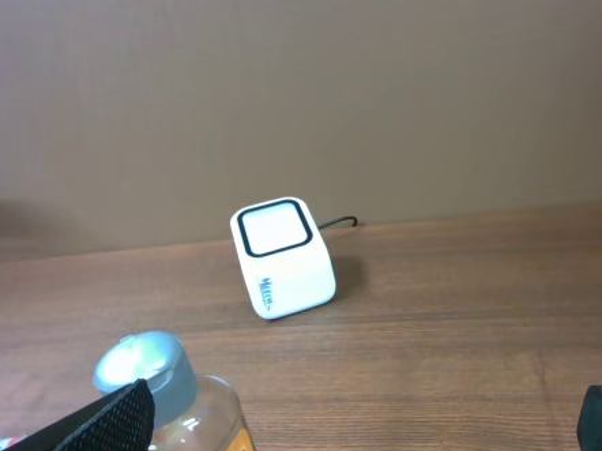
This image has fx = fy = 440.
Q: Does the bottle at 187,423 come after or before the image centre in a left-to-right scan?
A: Before
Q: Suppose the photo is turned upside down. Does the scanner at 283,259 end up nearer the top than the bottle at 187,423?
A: No
